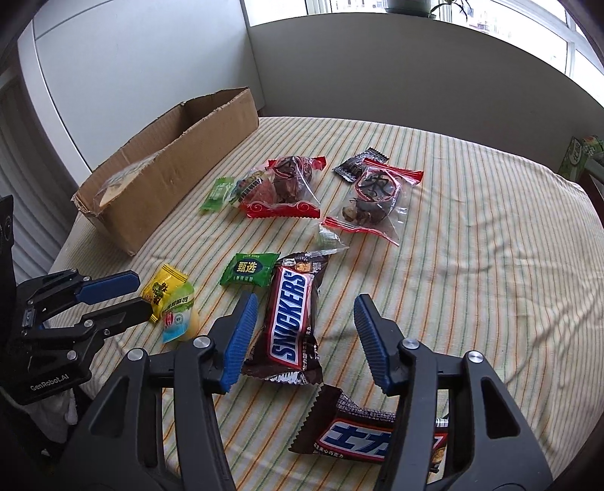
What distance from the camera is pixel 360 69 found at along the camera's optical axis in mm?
518

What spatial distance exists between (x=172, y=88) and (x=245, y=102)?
314 millimetres

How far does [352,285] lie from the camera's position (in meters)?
0.141

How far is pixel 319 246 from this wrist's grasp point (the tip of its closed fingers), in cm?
4.7

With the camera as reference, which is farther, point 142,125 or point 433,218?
point 142,125

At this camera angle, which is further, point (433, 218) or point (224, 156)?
point (224, 156)

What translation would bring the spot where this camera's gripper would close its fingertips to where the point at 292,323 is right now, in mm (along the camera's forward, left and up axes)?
(-16, 6, -7)

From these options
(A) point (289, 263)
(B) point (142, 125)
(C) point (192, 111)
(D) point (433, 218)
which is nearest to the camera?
(A) point (289, 263)

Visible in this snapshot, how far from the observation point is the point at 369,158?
209 millimetres

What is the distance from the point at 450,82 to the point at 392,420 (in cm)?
71.6

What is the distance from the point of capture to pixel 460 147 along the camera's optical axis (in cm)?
21.9

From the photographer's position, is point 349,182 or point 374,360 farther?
point 349,182

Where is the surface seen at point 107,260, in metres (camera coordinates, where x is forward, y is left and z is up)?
(0.189, 0.215, -0.024)

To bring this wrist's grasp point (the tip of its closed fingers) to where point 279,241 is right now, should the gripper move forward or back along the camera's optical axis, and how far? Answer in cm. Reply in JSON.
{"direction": "forward", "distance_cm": 4.4}

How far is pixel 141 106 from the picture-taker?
1.115 feet

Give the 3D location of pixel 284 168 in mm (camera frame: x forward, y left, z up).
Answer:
(173, 14, 54)

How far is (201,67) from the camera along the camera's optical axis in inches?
17.21

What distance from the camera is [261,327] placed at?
0.132 metres

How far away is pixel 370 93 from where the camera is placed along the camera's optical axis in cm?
56.8

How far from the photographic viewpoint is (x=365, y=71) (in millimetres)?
517

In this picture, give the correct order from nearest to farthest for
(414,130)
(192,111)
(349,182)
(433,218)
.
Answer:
(433,218) < (349,182) < (414,130) < (192,111)

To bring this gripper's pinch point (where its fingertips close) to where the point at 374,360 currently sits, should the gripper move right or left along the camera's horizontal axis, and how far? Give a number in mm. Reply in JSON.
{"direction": "right", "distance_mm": 26}

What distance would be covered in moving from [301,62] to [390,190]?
64.6 cm

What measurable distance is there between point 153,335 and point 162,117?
34.0 centimetres

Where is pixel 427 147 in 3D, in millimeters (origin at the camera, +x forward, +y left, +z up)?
(225, -143, 105)

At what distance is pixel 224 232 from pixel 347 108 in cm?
63.4

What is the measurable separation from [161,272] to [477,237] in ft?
0.828
